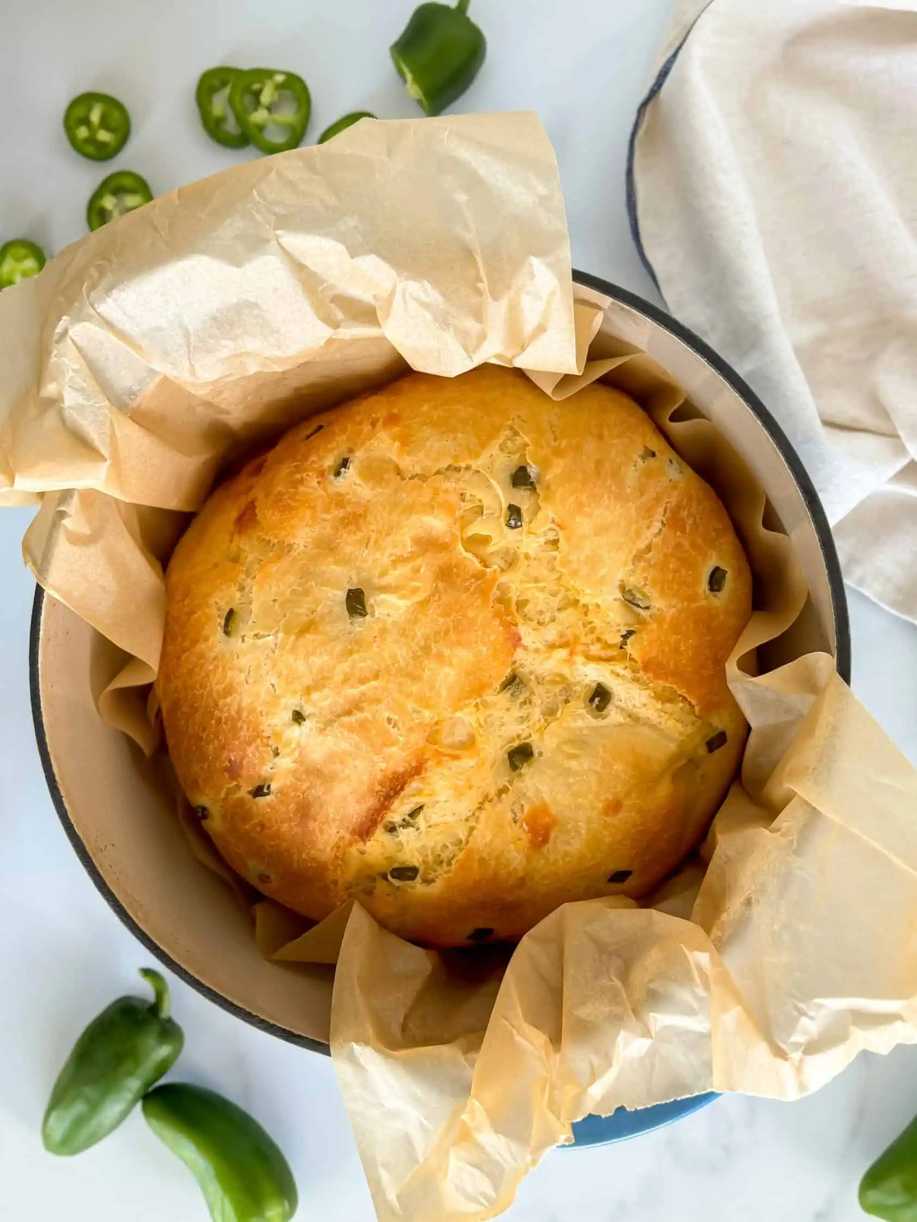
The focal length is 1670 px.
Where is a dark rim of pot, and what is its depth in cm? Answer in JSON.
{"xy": [835, 601], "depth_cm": 48.9}
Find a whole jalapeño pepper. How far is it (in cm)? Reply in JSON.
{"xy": [110, 1068], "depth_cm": 62.2}
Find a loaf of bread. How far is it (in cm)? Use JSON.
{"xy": [456, 659], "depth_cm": 52.7}
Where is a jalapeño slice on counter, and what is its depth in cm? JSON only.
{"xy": [270, 108], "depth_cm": 61.8}
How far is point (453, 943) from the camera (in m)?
0.550
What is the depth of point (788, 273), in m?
0.595
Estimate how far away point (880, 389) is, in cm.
58.4
